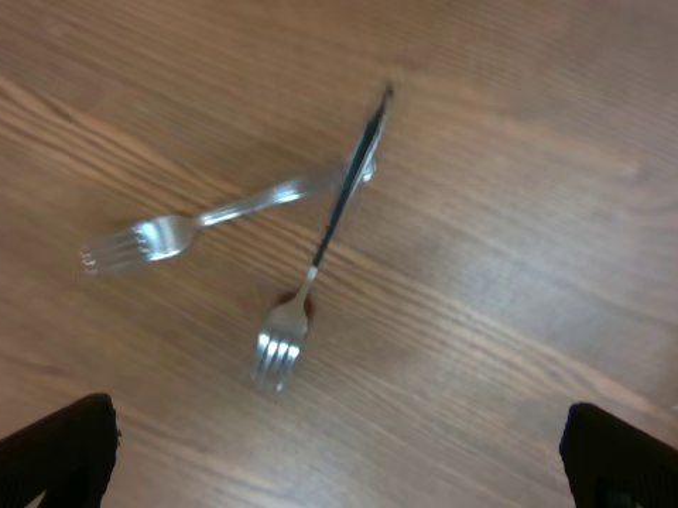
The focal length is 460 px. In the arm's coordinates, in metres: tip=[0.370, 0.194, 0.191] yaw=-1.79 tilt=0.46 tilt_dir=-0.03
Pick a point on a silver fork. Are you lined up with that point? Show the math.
Silver fork: pixel (221, 213)
Going straight down, the gripper lands at: (368, 307)
Offset right in the picture: about -0.096 m
Offset up in the picture: about 0.059 m
Picture right, in the arm's axes = (cos(yaw), sin(yaw)) = (cos(-1.79), sin(-1.79)) = (-0.217, -0.976)
Picture up, in the arm's axes = (-sin(yaw), cos(yaw)) = (0.976, -0.217)
Move = offset right * picture right + offset up * picture up = -0.096 * (-0.217, -0.976) + 0.059 * (0.976, -0.217) = (0.078, 0.081) m
Target = tip + move = (0.370, 0.194) + (0.078, 0.081) = (0.448, 0.275) m
Length of the move = sqrt(0.078^2 + 0.081^2) = 0.112 m
Lined up (within 0.02 m)? 0.112 >= 0.02, so no
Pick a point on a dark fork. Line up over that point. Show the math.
Dark fork: pixel (318, 254)
Going straight down, the gripper lands at: (368, 307)
Offset right in the picture: about -0.032 m
Offset up in the picture: about 0.033 m
Picture right, in the arm's axes = (cos(yaw), sin(yaw)) = (cos(-1.79), sin(-1.79)) = (-0.217, -0.976)
Picture up, in the arm's axes = (-sin(yaw), cos(yaw)) = (0.976, -0.217)
Move = offset right * picture right + offset up * picture up = -0.032 * (-0.217, -0.976) + 0.033 * (0.976, -0.217) = (0.039, 0.024) m
Target = tip + move = (0.370, 0.194) + (0.039, 0.024) = (0.409, 0.218) m
Length of the move = sqrt(0.039^2 + 0.024^2) = 0.046 m
Lined up to begin with (within 0.02 m)? 0.046 >= 0.02, so no
